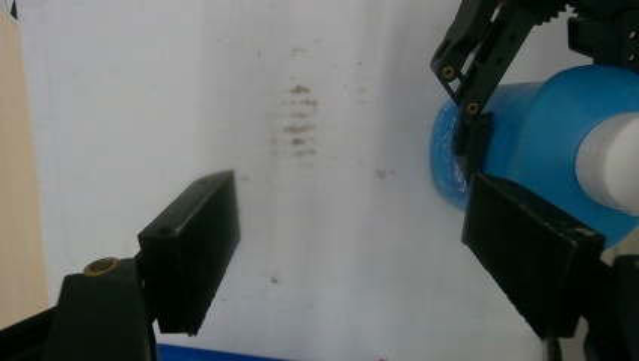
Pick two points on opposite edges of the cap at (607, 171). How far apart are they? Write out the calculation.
True size ≈ 2.8 cm
Edge pixels: (607, 119), (607, 205)
Size in pixels = 205 − 119 = 86 px
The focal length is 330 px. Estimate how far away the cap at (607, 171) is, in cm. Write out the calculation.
Distance from the camera = focal length × true size ÷ size in pixels = 330 × 2.8 ÷ 86 = 10.7 cm
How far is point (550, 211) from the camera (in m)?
0.075
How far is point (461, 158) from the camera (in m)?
0.179
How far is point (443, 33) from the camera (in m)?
0.269
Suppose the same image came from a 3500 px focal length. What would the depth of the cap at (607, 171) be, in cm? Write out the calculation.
Distance from the camera = focal length × true size ÷ size in pixels = 3500 × 2.8 ÷ 86 = 114.0 cm
